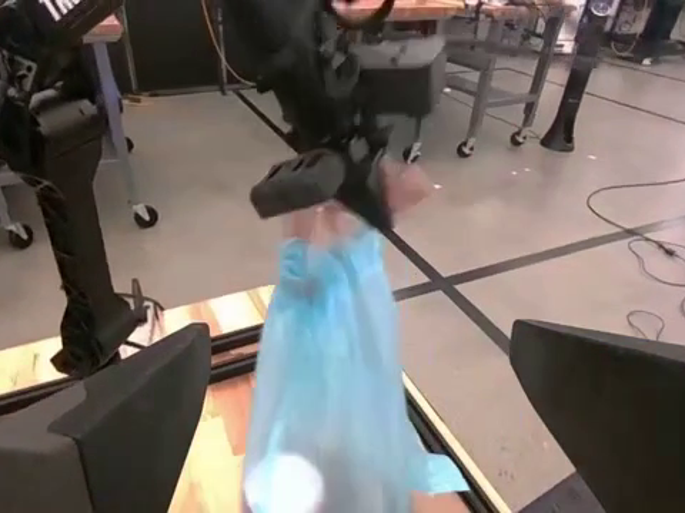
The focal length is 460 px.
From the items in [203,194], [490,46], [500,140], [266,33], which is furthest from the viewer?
[500,140]

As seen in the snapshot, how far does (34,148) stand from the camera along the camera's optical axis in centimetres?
36.2

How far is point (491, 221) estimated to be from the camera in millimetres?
2684

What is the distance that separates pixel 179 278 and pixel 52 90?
1812mm

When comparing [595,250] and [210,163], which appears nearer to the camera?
[595,250]

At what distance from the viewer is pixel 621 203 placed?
2957mm

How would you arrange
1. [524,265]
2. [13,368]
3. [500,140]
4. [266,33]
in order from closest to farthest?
1. [266,33]
2. [13,368]
3. [524,265]
4. [500,140]

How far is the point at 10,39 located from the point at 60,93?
5.3 cm

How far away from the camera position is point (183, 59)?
426.6cm

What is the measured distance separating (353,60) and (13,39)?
253mm

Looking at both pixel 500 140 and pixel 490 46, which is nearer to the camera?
pixel 490 46

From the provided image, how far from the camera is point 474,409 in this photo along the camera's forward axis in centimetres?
159.6

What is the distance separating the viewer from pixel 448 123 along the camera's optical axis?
13.050ft

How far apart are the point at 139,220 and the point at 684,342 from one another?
257.7 cm

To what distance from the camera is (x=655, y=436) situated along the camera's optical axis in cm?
7.4

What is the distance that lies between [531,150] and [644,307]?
5.909 ft

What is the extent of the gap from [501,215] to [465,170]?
607 mm

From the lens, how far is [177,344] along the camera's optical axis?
89 mm

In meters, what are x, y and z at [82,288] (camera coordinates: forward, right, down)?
(0.479, -0.281, 0.035)

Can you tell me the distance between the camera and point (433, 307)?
203.5 cm

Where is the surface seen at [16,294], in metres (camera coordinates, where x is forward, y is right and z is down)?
(1.894, -1.408, 0.163)

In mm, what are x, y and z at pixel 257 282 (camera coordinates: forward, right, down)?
(2100, -393, 122)

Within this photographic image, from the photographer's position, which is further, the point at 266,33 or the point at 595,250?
the point at 595,250
